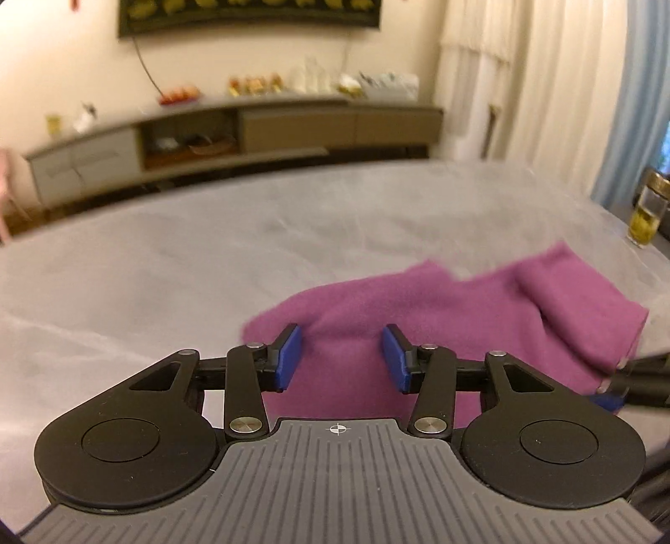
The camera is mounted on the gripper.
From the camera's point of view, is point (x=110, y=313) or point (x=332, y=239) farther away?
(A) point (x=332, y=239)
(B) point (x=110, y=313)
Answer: (A)
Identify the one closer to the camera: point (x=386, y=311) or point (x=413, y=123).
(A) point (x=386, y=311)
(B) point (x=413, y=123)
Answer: (A)
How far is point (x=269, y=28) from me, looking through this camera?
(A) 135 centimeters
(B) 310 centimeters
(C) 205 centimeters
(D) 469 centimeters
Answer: (A)
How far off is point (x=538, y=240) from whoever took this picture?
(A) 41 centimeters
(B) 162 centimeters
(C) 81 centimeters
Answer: (A)
